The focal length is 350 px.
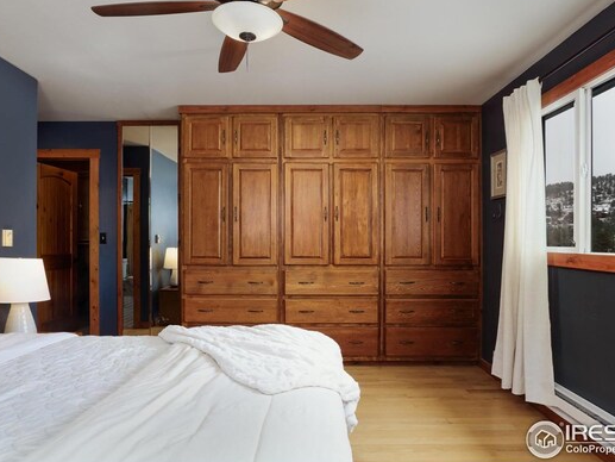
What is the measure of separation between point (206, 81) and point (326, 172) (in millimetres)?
1264

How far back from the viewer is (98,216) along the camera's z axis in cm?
361

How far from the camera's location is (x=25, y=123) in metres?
2.54

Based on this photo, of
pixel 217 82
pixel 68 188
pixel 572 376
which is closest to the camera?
pixel 572 376

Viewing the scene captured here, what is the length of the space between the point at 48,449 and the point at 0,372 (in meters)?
0.86

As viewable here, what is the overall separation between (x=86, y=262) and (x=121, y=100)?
249cm

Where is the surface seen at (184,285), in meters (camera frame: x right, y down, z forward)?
(-1.13, 0.50, 3.19)

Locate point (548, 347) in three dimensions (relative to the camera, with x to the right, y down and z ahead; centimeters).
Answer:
(149, 72, 225)

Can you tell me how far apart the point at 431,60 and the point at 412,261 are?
1656 mm

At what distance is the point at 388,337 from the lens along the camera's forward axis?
3.24 metres

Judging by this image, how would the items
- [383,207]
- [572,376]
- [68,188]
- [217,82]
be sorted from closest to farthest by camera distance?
[572,376] < [217,82] < [383,207] < [68,188]

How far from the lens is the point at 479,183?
132 inches

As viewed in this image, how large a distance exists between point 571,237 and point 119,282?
3.87m

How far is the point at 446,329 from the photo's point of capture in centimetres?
326

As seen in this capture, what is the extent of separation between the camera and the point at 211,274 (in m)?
3.21

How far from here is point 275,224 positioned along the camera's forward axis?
326 cm

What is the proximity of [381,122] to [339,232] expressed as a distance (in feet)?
3.58

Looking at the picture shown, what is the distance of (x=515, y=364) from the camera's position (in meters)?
2.43

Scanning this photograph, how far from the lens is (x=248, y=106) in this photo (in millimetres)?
3268

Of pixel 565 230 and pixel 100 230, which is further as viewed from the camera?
pixel 100 230

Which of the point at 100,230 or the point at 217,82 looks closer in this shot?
the point at 217,82

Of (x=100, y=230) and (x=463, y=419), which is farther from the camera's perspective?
(x=100, y=230)

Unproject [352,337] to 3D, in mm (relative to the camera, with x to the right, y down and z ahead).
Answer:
(405, 969, 3218)
